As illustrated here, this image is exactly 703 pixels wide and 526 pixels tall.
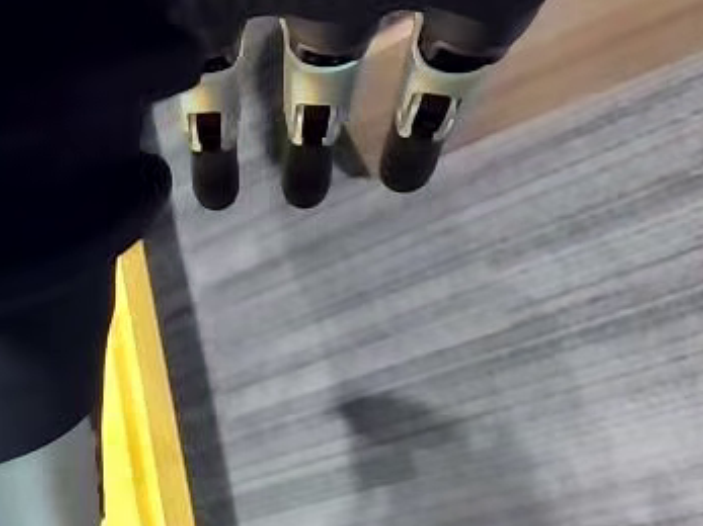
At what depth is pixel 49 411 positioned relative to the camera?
62mm

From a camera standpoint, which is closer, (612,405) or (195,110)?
(195,110)

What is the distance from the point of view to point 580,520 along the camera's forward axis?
558 mm

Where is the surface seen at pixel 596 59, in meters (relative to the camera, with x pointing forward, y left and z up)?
(0.624, -0.207, 0.175)

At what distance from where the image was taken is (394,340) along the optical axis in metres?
0.641

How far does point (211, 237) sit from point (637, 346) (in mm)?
443

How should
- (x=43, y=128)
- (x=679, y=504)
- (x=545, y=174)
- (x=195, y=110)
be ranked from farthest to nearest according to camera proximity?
(x=545, y=174) → (x=679, y=504) → (x=195, y=110) → (x=43, y=128)

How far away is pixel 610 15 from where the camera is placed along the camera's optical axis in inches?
22.58

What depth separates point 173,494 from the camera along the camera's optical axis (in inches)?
17.94

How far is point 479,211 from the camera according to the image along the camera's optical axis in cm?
66.2

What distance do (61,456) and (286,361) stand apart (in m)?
0.601

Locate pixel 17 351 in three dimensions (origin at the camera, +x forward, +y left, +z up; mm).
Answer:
(55, 33, -8)

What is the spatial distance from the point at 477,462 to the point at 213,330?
1.015ft

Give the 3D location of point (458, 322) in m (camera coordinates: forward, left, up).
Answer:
(0.633, -0.101, -0.059)

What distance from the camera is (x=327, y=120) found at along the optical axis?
0.176 m

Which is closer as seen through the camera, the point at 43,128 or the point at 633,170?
the point at 43,128

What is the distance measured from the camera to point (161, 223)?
0.752m

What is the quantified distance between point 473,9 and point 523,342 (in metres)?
0.558

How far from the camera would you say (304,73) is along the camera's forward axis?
0.513ft

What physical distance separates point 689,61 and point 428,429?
0.409 m

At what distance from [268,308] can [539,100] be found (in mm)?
331

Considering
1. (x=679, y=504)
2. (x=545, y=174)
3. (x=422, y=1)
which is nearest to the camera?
(x=422, y=1)

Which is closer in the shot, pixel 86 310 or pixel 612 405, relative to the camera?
pixel 86 310
